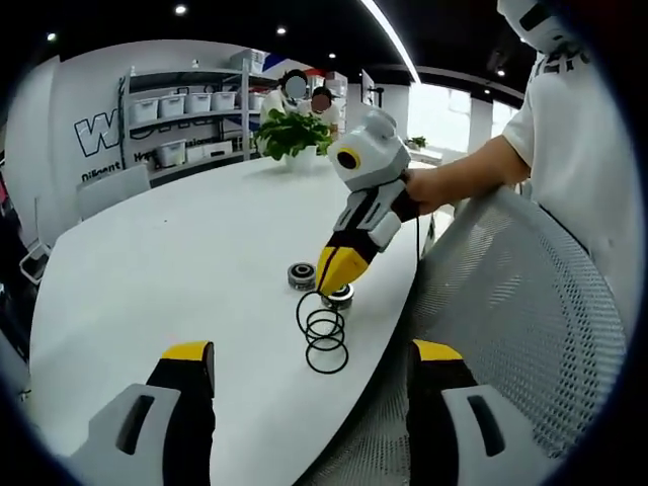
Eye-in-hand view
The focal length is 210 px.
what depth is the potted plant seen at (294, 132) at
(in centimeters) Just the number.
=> 81.7
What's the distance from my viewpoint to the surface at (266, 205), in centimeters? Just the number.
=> 56.5
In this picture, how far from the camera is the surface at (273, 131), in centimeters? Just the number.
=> 80.7
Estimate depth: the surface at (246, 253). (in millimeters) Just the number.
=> 359
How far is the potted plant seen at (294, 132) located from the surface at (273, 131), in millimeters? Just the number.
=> 88
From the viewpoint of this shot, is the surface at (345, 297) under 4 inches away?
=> No
